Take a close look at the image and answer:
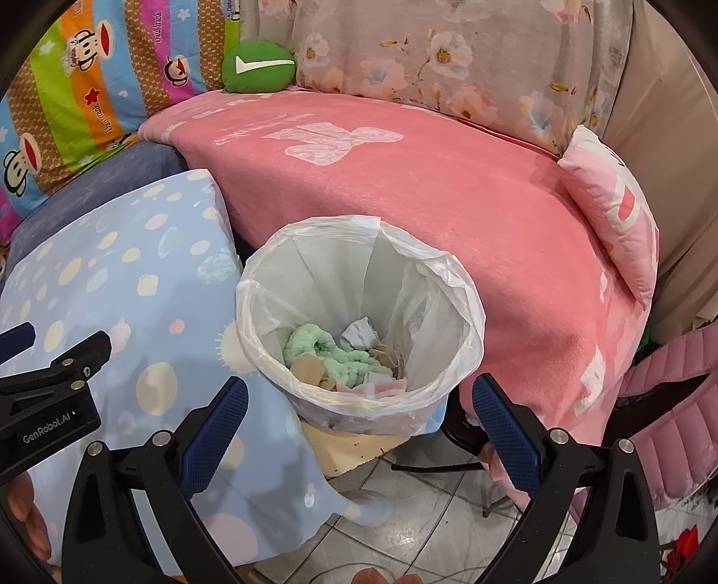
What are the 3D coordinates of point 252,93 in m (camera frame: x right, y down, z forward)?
(-0.483, -0.925, 0.910)

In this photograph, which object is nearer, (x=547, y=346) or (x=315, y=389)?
(x=315, y=389)

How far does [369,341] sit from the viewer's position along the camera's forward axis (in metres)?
0.454

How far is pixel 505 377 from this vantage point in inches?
13.20

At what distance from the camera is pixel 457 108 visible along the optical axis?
2.379 ft

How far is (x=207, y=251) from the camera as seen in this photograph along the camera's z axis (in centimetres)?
31.8

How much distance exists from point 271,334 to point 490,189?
41.5cm

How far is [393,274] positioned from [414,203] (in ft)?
0.341

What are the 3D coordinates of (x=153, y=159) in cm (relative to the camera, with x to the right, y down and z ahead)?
(-63.1, -43.2, 58.7)

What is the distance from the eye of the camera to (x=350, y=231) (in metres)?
0.354

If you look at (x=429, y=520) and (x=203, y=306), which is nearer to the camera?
(x=203, y=306)

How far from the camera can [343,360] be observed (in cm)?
42.7

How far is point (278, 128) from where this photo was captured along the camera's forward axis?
53.3 cm

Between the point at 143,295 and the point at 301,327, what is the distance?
230 millimetres

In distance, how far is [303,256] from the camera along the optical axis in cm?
35.6

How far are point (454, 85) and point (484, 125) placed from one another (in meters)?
0.168

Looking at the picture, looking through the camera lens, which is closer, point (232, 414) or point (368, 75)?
point (232, 414)

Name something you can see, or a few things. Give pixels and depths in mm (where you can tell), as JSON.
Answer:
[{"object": "pink pillow", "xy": [614, 215]}, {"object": "white plastic liner", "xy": [329, 273], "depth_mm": 399}, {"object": "floral cushion", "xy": [449, 57]}, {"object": "green cushion", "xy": [257, 68]}, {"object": "pink padded jacket", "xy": [663, 413]}, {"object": "pink blanket", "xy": [425, 193], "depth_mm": 383}]
